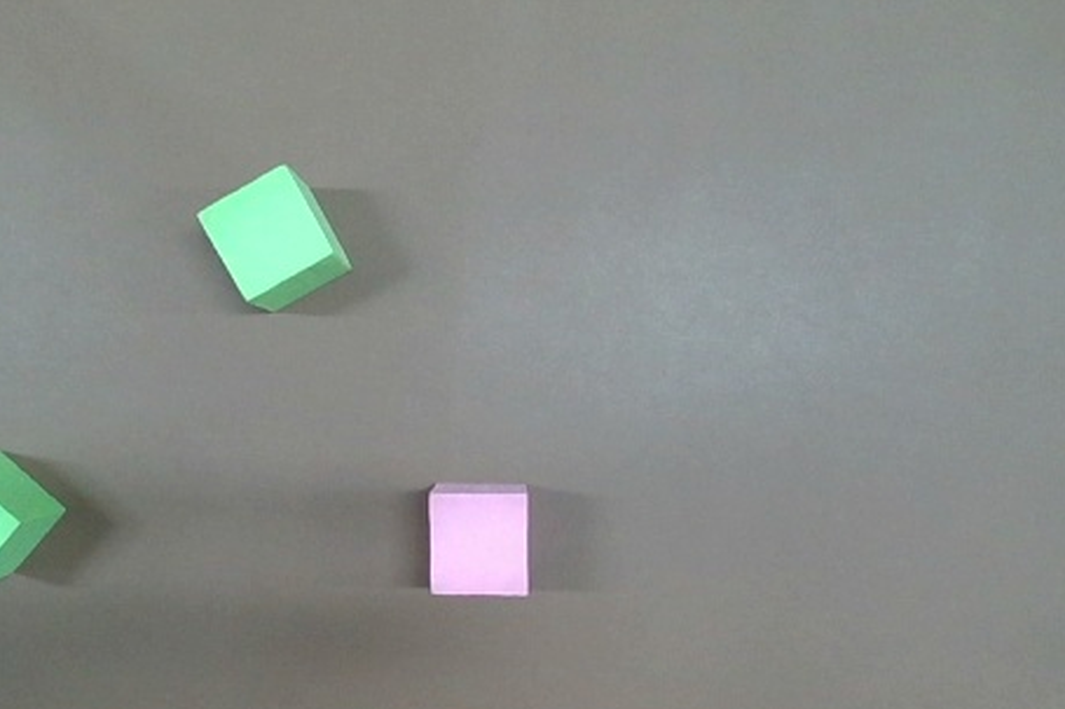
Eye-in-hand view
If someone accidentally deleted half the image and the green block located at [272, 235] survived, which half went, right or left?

right

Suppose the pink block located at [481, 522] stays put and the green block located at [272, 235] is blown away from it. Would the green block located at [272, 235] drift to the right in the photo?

no

